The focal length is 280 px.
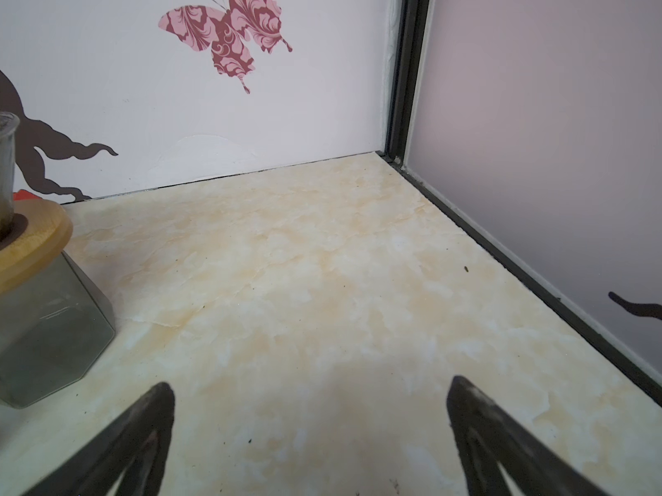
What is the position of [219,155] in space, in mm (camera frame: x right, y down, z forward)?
(-199, -153, 470)

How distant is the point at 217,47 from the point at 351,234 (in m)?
0.338

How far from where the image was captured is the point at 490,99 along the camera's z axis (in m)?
0.345

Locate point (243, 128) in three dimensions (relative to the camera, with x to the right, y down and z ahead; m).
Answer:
(-0.153, -0.195, 0.462)

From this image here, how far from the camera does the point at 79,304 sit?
19.5 centimetres

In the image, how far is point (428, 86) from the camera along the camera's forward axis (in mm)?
448

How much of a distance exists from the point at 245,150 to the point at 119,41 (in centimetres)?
21.8

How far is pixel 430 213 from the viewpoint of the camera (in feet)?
1.193

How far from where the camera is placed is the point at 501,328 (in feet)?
0.795

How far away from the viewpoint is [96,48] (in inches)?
13.70

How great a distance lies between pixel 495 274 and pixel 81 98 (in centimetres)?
57.9

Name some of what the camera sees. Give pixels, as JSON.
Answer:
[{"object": "dark glass carafe", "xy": [39, 327]}]

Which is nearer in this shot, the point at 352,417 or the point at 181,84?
the point at 352,417

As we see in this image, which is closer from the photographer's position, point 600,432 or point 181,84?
point 600,432

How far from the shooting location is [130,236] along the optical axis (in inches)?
13.10

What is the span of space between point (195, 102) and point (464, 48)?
39.4 centimetres

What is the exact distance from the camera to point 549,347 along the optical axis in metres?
0.231

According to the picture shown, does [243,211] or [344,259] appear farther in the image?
[243,211]
